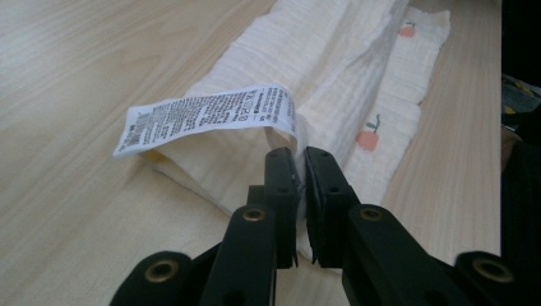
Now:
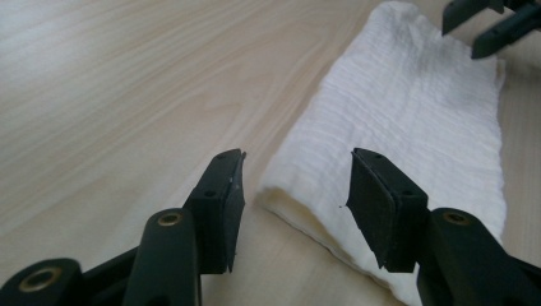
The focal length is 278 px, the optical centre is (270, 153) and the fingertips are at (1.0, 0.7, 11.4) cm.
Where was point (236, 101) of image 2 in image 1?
[156, 53]
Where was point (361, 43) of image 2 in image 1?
[281, 2]
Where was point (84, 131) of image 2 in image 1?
out of view
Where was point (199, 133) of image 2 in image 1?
[116, 82]
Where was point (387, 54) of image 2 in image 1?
[308, 10]
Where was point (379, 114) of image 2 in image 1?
[291, 69]
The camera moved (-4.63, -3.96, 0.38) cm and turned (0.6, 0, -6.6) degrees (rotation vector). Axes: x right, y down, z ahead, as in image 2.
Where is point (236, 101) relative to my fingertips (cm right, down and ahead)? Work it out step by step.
In image 1: (156, 53)
Lens distortion: small
Without the rotation = (156, 53) rotated by (-0.6, 0, 6.6) degrees = (168, 44)
Parallax in x = 168 - 236 = -68 px
Pixels from centre = 168 - 270 = -102 px
Depth = (focal length · move right - pixels from centre · move ahead) / parallax = (278 · (-4.63) - (-102) · 0.38) / (-68) = (-1287.14 - (-38.76)) / (-68) = -1248.38 / (-68) = 18.4 cm
Right of the camera = (x - centre x) · depth / focal length = (236 - 270) · 18.4 / 278 = -2.3 cm
Down from the camera = (y - centre y) · depth / focal length = (101 - 153) · 18.4 / 278 = -3.4 cm
From the fingertips = (right, down, depth) - fingertips = (-2.3, -3.4, 18.4) - (1.0, 0.7, 11.4) = (-3.3, -4.1, 7.0) cm
If I closed now, would that point be between the fingertips? no
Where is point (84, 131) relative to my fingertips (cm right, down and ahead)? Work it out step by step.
In image 1: out of view, so can't triangulate
Estimated depth ≈ 14.8 cm
Right of the camera = (x - centre x) · depth / focal length = (84 - 270) · 14.8 / 278 = -9.9 cm
Down from the camera = (y - centre y) · depth / focal length = (131 - 153) · 14.8 / 278 = -1.2 cm
From the fingertips = (right, down, depth) - fingertips = (-9.9, -1.2, 14.8) - (1.0, 0.7, 11.4) = (-10.9, -1.9, 3.4) cm
If I closed now, would that point be between the fingertips? no
